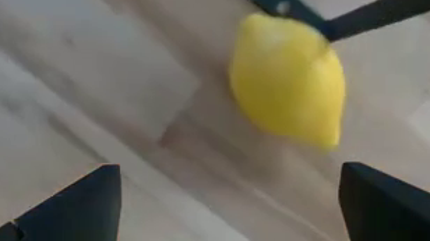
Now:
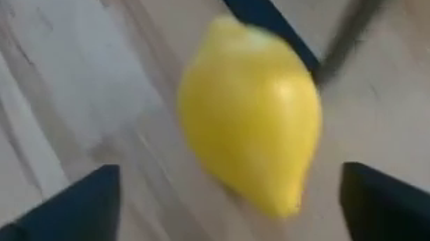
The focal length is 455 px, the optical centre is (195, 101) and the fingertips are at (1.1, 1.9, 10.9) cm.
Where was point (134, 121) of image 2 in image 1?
[187, 106]
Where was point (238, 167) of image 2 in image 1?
[291, 124]
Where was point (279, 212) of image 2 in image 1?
[326, 143]
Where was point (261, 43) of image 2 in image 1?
[293, 33]
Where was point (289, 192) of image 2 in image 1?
[331, 131]
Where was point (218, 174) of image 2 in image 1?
[275, 131]
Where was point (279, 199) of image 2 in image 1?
[325, 136]
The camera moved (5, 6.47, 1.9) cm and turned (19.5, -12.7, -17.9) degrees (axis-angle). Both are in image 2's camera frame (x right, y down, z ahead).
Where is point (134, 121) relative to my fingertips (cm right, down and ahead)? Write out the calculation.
Match in image 1: (187, 106)
Lens distortion: small
Without the rotation = (187, 106) rotated by (-19.5, 12.7, 17.9) degrees = (264, 281)
Disparity in y = 281 - 121 = 160 px
Pixels from centre = 281 - 101 = 180 px
Depth = (focal length × move down - pixels from centre × move ahead) / disparity = (455 × 6.47 - 180 × 1.9) / 160 = (2943.85 - 342) / 160 = 2601.85 / 160 = 16.3 cm
Right of the camera = (x - centre x) × depth / focal length = (134 - 195) × 16.3 / 455 = -2.2 cm
Down from the camera = (y - centre y) × depth / focal length = (121 - 101) × 16.3 / 455 = 0.7 cm
From the fingertips = (right, down, depth) - fingertips = (-2.2, 0.7, 16.3) - (1.1, 1.9, 10.9) = (-3.3, -1.2, 5.4) cm
Between the fingers? no
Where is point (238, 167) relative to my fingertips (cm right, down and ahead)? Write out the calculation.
Match in image 1: (291, 124)
Lens distortion: small
Without the rotation = (291, 124) rotated by (-19.5, 12.7, 17.9) degrees = (377, 348)
Disparity in y = 348 - 167 = 181 px
Pixels from centre = 348 - 101 = 247 px
Depth = (focal length × move down - pixels from centre × move ahead) / disparity = (455 × 6.47 - 247 × 1.9) / 181 = (2943.85 - 469.3) / 181 = 2474.55 / 181 = 13.7 cm
Right of the camera = (x - centre x) × depth / focal length = (238 - 195) × 13.7 / 455 = 1.3 cm
Down from the camera = (y - centre y) × depth / focal length = (167 - 101) × 13.7 / 455 = 2.0 cm
From the fingertips = (right, down, depth) - fingertips = (1.3, 2.0, 13.7) - (1.1, 1.9, 10.9) = (0.2, 0.1, 2.8) cm
Between the fingers? no
